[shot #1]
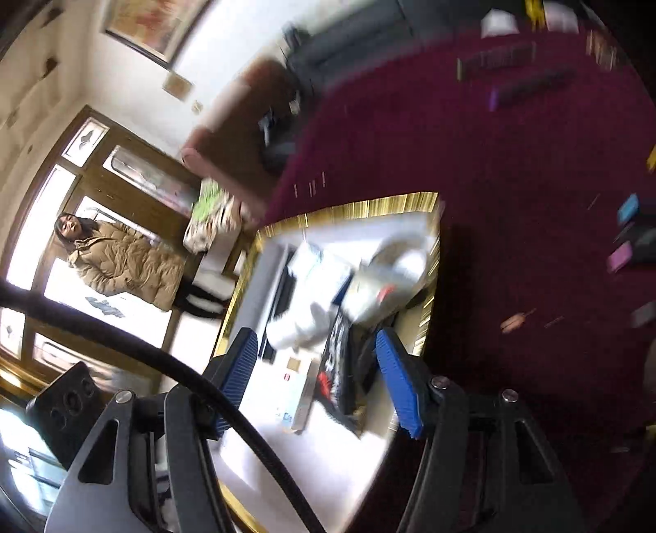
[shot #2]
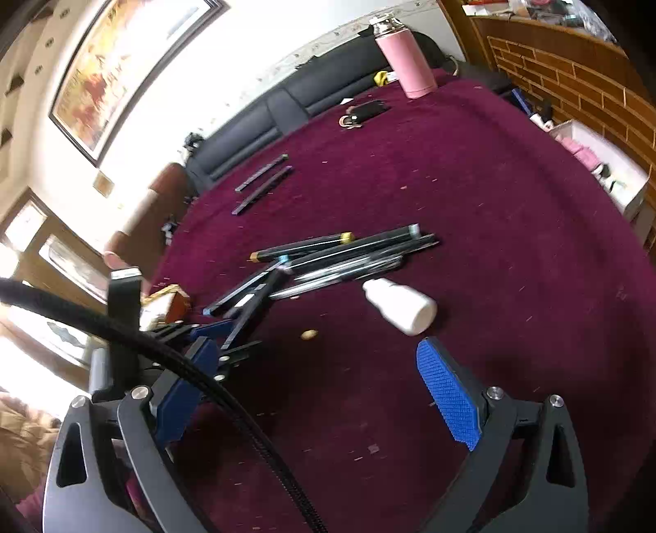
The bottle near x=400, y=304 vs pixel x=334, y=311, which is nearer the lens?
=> the bottle near x=400, y=304
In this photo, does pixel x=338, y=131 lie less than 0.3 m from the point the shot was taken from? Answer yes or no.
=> no
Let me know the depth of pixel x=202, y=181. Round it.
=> 1.56 m
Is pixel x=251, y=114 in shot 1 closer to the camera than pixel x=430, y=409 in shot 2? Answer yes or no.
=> no
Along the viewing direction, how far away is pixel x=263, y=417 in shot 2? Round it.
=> 0.20 m
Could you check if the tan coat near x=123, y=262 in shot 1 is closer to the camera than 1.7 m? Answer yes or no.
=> yes
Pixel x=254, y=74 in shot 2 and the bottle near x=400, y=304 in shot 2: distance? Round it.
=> 1.73 m
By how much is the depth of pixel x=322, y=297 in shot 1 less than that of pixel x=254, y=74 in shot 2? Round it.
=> 1.02 m
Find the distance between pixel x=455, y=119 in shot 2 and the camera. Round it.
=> 0.28 m
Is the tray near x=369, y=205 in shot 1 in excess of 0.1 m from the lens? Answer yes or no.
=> yes
